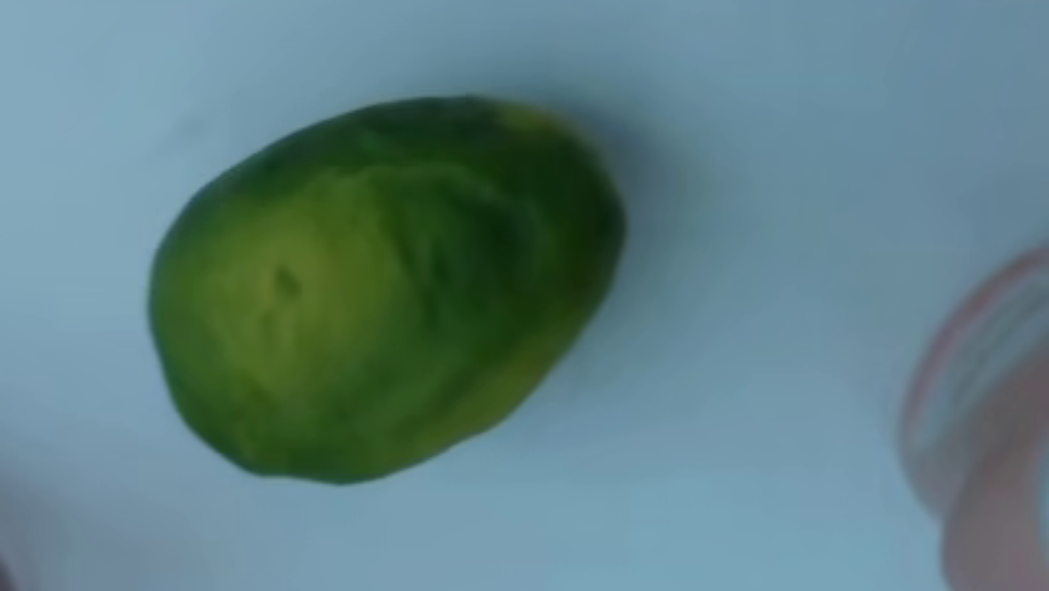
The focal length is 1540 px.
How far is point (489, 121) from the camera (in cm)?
26.5
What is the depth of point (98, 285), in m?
0.300
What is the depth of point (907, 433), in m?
0.291
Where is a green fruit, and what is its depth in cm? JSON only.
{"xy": [377, 292], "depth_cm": 24.7}
